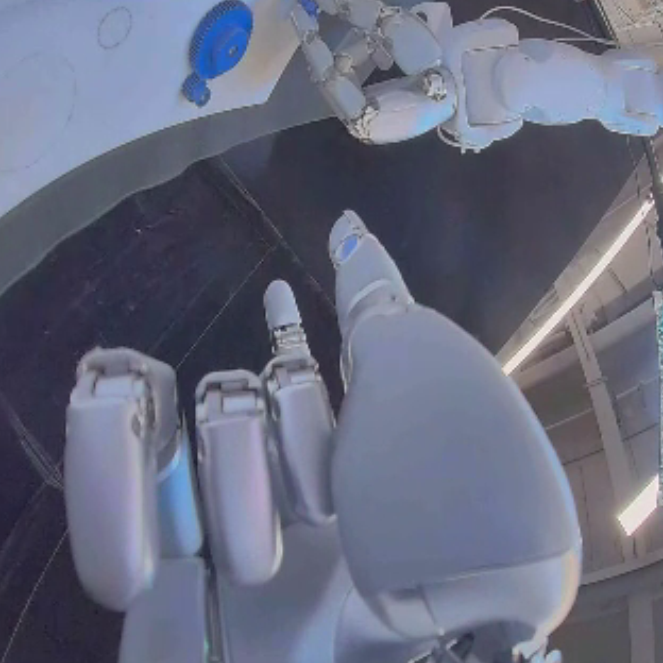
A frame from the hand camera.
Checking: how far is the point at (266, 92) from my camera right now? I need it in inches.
13.3 in
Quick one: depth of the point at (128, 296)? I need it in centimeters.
62.8 cm
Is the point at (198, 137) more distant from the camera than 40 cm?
no
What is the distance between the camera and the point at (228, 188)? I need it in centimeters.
90.3 cm
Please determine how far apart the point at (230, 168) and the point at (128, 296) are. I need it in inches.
19.2 in
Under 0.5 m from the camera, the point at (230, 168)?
no
